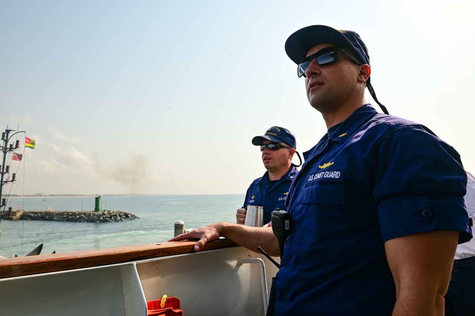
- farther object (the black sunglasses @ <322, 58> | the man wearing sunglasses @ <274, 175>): the man wearing sunglasses
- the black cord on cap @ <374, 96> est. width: 0.9 centimetres
